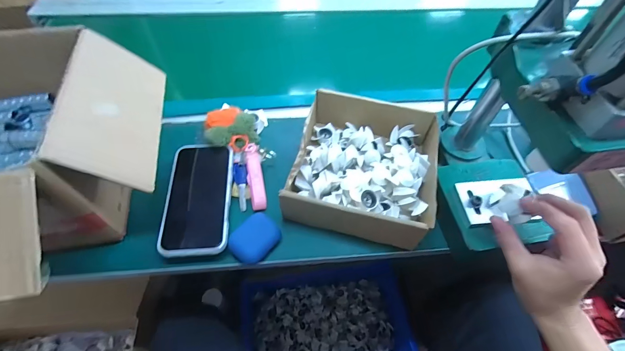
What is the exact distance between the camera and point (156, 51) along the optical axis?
1.218 meters

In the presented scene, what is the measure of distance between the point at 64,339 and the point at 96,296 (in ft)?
0.595

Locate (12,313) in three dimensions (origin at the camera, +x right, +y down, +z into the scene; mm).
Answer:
(-738, 340, 785)

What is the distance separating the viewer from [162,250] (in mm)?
388

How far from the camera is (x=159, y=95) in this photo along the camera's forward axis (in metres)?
0.428

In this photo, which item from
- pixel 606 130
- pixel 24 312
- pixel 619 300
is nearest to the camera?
pixel 606 130

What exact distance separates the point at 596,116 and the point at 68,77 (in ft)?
1.619

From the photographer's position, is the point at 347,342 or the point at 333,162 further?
the point at 347,342

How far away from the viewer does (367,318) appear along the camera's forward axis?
3.258ft

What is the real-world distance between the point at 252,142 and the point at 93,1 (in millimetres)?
616

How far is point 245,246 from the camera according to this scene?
40.6 centimetres

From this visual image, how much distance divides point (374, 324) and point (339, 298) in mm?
130

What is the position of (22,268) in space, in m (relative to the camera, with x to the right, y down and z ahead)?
(-0.244, 0.078, 0.269)

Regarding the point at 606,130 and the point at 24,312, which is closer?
the point at 606,130

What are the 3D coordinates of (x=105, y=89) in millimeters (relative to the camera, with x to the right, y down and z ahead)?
(-236, -98, 364)

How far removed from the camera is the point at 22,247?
0.884ft

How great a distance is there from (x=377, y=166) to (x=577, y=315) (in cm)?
27.2

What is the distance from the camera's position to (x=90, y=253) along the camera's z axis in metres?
0.393

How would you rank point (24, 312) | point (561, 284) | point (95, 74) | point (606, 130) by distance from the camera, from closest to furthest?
point (606, 130) → point (561, 284) → point (95, 74) → point (24, 312)

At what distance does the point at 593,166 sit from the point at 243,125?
1.324 feet

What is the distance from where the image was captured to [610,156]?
25.3cm

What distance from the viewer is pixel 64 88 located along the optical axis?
1.096ft

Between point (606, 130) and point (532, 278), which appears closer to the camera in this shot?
point (606, 130)
